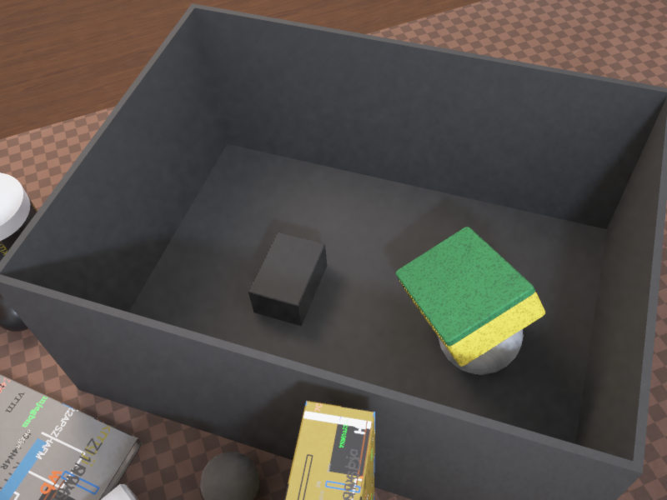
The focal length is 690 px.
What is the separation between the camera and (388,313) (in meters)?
0.61

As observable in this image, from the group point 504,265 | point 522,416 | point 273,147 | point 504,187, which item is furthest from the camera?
point 273,147

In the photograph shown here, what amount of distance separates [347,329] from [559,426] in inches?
7.39

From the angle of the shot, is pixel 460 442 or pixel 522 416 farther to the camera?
pixel 522 416

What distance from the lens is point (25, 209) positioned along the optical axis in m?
0.58

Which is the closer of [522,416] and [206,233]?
[522,416]

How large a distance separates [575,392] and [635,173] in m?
0.18

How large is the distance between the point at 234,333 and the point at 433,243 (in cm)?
20.1

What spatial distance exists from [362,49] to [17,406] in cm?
40.5

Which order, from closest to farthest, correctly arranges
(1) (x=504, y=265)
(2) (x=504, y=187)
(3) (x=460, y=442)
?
(3) (x=460, y=442), (1) (x=504, y=265), (2) (x=504, y=187)

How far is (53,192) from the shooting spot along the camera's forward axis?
48.3cm

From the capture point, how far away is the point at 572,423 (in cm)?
54.2

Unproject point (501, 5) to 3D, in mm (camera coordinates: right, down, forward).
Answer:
(208, -303, 859)

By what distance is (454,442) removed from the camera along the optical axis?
1.323 feet

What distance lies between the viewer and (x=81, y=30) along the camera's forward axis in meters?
2.00

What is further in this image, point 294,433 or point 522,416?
point 522,416

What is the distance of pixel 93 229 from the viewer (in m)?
0.54

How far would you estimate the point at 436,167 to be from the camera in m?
0.66

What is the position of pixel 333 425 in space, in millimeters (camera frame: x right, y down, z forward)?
(0, 93, 368)

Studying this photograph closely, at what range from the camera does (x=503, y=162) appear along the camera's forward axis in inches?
24.60

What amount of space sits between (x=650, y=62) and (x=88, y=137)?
63.2 centimetres

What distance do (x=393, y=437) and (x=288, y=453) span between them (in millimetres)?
128

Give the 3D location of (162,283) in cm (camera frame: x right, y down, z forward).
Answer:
(-15.6, 3.1, 63.6)
